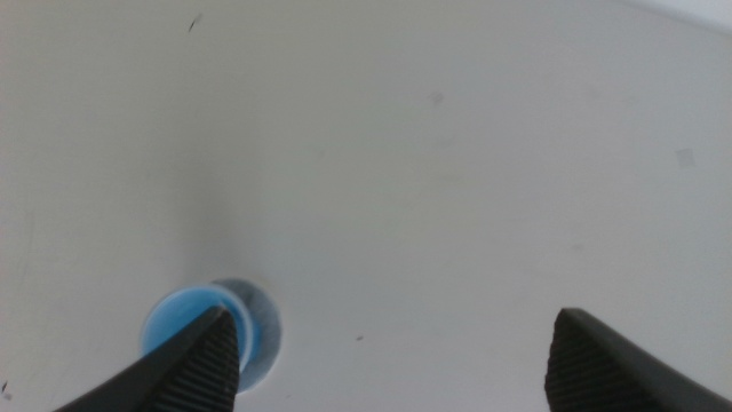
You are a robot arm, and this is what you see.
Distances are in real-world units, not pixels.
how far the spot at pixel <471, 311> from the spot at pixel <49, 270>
Straight line: 34.4 cm.
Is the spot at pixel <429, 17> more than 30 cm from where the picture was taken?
yes
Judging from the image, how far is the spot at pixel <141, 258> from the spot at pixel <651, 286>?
Around 40.4 cm.
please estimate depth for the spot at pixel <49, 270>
That's 42.8 cm.
